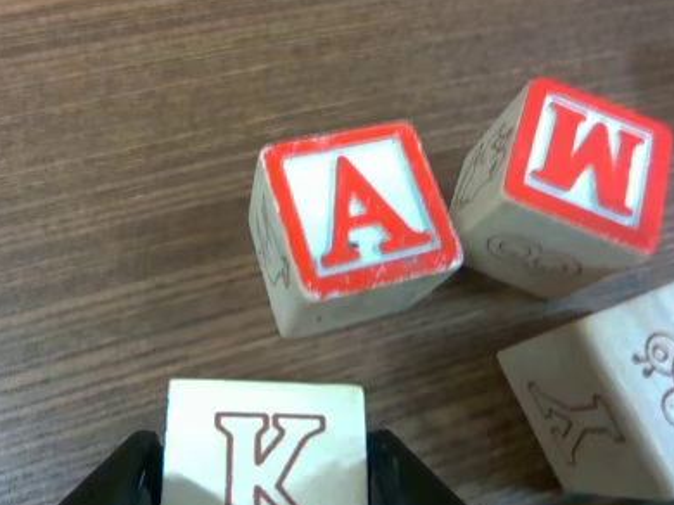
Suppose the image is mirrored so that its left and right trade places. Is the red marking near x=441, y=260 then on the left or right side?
Left.
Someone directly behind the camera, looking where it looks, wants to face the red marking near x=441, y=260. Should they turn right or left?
Right.
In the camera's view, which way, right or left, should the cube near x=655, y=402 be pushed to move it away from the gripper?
Right.
